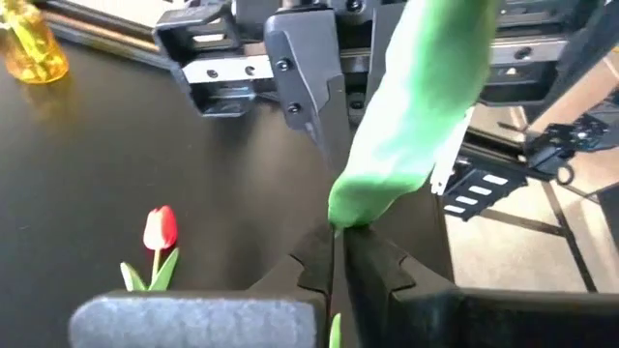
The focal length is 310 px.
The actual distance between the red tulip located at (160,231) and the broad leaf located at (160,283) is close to fifty-six millimetres.
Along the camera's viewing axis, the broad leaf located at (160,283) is three hundred thirty-six millimetres out.
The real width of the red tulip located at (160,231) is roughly thirty-three millimetres.
